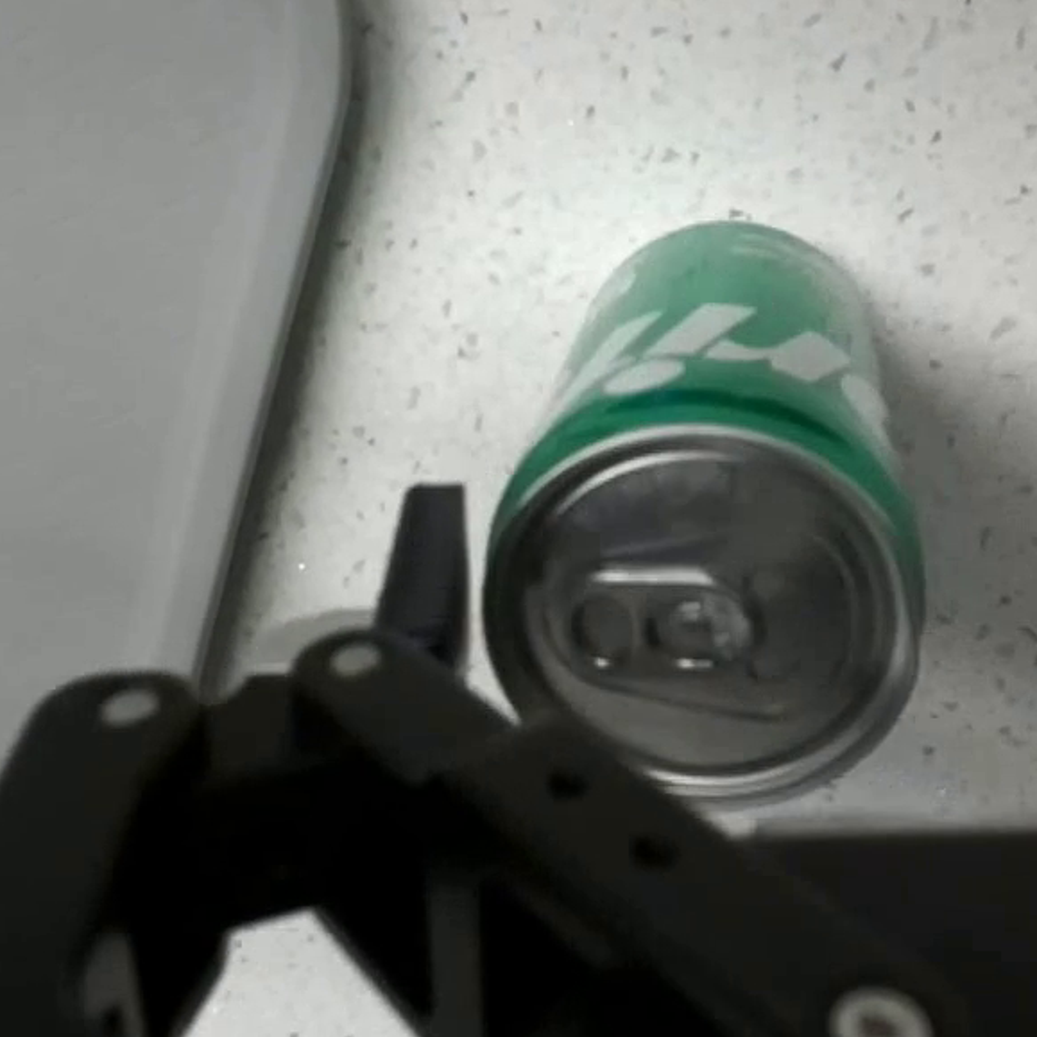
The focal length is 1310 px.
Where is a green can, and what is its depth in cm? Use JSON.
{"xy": [706, 570], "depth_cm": 15.9}
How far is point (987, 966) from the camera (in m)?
0.082
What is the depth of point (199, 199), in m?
0.260
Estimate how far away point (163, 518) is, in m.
0.284
